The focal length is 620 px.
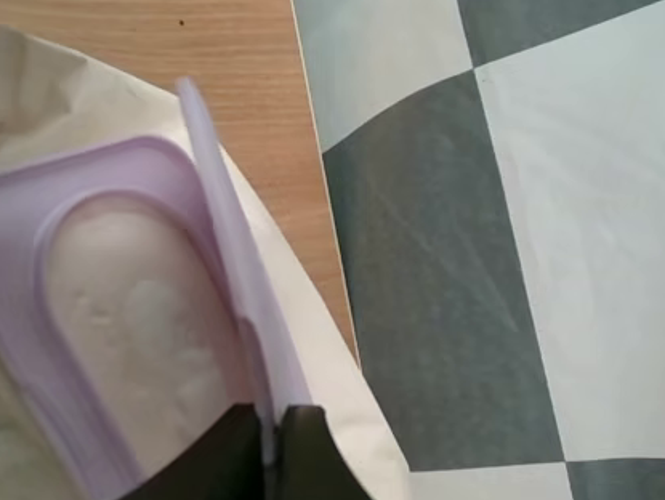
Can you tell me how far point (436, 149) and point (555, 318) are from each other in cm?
8.3

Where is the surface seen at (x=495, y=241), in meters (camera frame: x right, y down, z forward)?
(0.065, -0.003, 0.244)

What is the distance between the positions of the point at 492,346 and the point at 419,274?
0.141 ft

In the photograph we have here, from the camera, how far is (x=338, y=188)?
294 millimetres

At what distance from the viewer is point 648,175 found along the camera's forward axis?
207 millimetres

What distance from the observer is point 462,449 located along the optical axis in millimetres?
256

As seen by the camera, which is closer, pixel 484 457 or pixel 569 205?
pixel 569 205

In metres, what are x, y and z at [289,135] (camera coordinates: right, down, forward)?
(-0.019, -0.051, 0.281)

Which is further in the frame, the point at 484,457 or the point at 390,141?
the point at 390,141

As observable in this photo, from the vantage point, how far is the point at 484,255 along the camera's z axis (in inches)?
9.74

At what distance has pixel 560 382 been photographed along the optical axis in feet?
0.762

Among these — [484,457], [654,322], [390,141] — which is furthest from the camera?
[390,141]

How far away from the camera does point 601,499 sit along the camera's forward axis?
224 mm

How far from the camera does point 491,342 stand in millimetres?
247

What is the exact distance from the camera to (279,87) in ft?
0.929

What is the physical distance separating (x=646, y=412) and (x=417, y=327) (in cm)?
9.4

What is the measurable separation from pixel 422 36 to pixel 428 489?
194 mm
